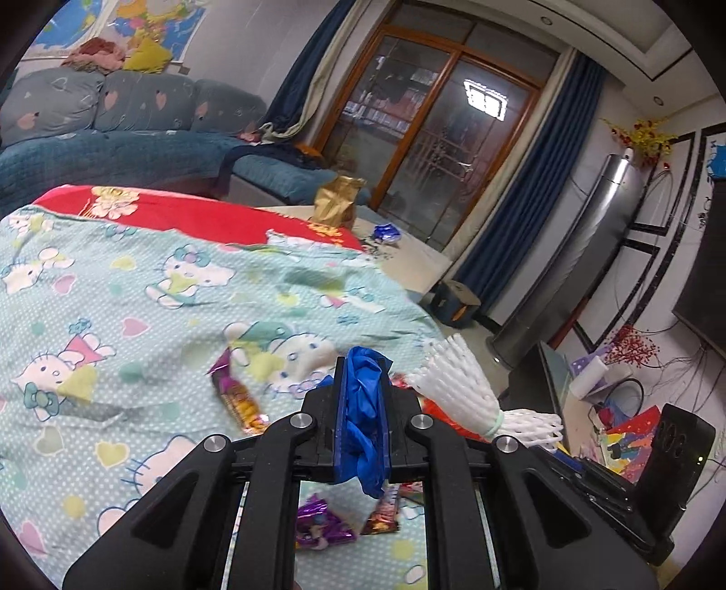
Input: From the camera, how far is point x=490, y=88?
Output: 5.7 feet.
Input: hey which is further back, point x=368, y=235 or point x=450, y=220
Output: Point x=450, y=220.
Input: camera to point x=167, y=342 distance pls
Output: 0.7 feet.
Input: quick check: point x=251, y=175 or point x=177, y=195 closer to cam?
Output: Point x=177, y=195.
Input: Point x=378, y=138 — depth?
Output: 7.7 feet.
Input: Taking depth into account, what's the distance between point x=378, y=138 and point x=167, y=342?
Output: 8.7 feet.
